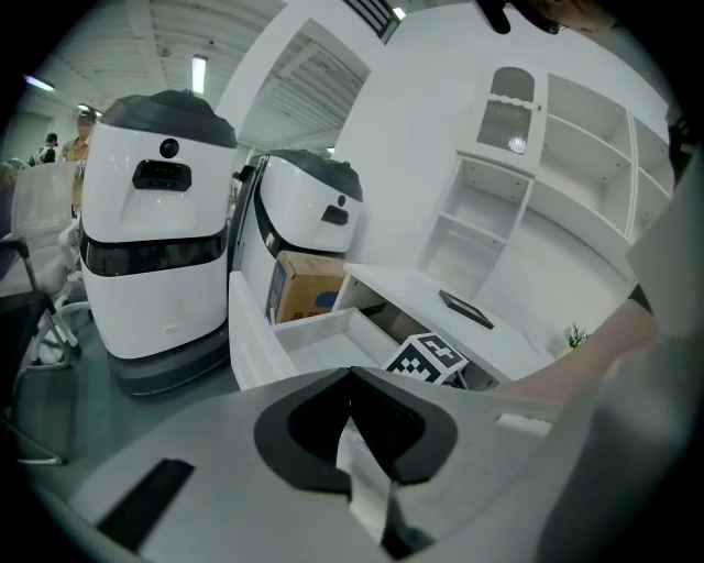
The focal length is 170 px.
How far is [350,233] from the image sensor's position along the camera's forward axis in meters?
0.907

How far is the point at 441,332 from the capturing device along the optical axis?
0.251 meters

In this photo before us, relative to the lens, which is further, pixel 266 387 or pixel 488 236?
pixel 488 236

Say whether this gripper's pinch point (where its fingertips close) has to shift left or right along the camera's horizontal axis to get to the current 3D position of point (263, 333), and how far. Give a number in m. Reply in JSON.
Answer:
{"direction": "left", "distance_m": 0.091}

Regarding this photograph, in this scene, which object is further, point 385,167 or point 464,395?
point 385,167

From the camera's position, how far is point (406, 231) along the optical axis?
2.965ft

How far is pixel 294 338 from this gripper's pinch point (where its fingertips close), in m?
0.254

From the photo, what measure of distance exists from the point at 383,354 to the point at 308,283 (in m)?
0.284

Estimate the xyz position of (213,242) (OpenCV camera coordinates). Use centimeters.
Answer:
(-48.9, -14.1, 48.4)

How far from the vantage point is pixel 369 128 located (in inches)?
39.88

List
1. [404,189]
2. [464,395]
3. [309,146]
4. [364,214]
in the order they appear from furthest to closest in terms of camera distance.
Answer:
[309,146], [364,214], [404,189], [464,395]

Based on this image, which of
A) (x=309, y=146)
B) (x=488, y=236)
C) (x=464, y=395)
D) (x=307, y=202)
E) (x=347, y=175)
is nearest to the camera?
(x=464, y=395)

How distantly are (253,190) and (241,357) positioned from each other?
78.7cm

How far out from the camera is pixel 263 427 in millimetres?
43

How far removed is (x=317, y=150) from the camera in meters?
3.723

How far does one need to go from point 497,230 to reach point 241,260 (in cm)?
124.1

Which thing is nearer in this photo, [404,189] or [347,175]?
[347,175]

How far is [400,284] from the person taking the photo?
0.405 meters

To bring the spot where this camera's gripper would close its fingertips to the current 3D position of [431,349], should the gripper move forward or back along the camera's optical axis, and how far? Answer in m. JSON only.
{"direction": "forward", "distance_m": 0.062}

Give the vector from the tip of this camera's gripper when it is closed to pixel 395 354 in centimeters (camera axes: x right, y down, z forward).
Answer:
(4.6, 3.7, 8.2)

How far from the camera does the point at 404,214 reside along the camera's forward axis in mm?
905

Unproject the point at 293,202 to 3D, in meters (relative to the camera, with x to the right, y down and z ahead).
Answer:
(-0.234, -0.317, 0.608)

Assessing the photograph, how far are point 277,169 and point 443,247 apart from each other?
84.8cm

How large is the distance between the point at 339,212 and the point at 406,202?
0.422 metres

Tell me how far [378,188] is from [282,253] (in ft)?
2.701

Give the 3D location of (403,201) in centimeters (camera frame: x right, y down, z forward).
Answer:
(30.5, -47.4, 90.2)

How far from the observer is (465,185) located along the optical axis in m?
0.627
